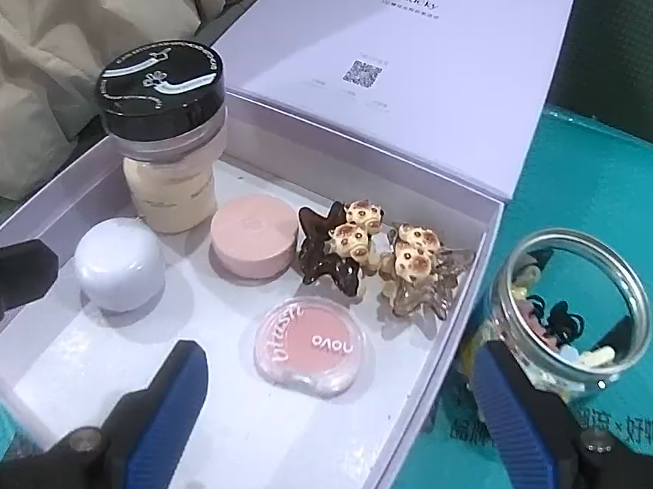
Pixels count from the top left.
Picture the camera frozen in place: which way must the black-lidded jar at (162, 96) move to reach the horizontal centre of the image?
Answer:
right
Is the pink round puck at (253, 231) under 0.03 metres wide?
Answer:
No.
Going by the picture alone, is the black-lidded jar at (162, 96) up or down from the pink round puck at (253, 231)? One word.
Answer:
up
